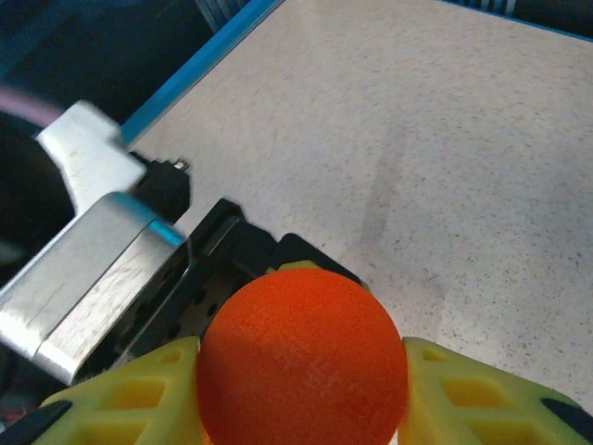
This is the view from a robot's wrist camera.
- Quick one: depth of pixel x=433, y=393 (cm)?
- Looks like 6.5 centimetres.
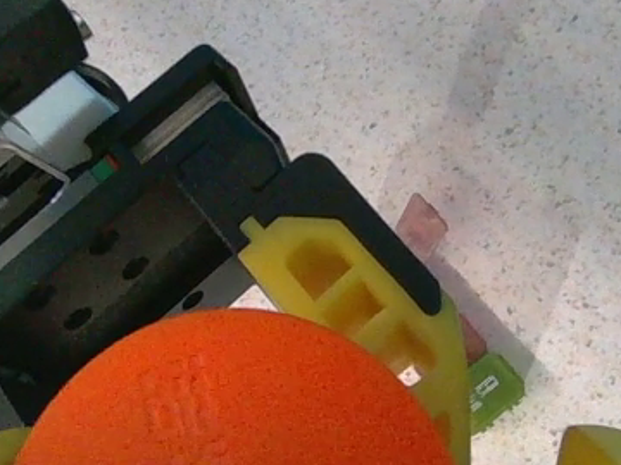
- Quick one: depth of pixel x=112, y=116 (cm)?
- Looks like 13.8 centimetres.
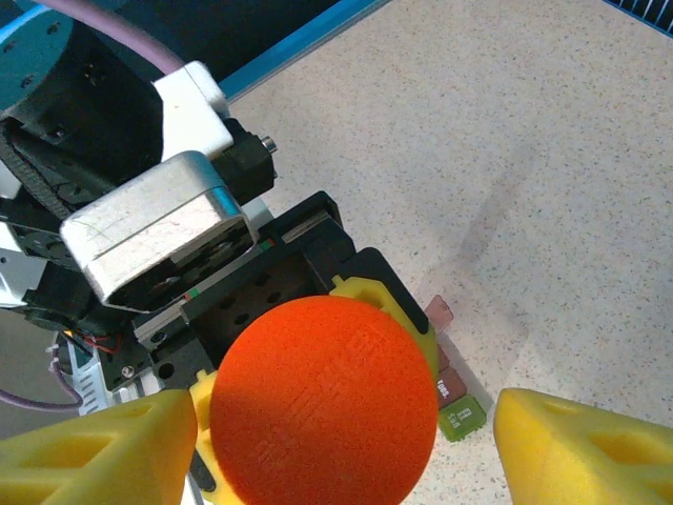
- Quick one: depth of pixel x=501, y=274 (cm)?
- Looks like 43.4 centimetres.
